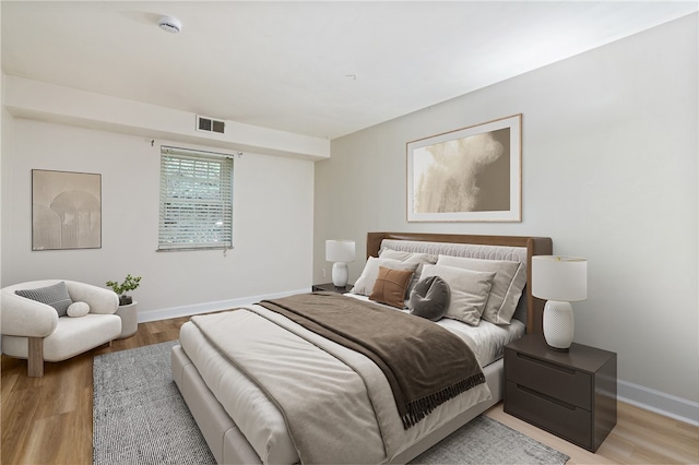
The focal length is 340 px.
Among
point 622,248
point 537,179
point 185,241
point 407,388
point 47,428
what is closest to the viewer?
point 407,388

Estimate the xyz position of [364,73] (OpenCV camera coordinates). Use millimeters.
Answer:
(132, -1424, 3012)

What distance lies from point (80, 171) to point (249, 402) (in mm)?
3682

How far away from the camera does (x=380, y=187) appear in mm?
4430

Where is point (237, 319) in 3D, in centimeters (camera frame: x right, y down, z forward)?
(-83, 65, 250)

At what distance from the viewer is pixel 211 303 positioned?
4.71m

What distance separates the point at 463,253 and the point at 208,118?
347cm

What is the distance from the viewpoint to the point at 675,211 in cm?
222

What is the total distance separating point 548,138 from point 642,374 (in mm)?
1900

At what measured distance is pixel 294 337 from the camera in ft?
6.88

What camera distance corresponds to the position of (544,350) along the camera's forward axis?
2.21 meters

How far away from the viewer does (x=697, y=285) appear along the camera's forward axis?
2.15 m

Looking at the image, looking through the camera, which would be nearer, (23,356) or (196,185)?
(23,356)

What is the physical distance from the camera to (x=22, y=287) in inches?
122

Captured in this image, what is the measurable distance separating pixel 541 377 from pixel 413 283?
4.20ft

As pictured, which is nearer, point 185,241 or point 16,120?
point 16,120

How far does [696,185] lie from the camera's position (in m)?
2.14

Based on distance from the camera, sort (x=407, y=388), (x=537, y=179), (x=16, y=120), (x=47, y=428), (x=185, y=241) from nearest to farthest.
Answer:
(x=407, y=388) → (x=47, y=428) → (x=537, y=179) → (x=16, y=120) → (x=185, y=241)

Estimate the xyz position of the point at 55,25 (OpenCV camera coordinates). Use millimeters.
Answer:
(-2046, -1439, 2336)

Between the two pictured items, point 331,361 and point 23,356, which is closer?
point 331,361

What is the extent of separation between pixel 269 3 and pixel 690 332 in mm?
3411

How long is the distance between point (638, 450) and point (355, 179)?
3.85m

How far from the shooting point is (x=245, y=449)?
1.47 metres
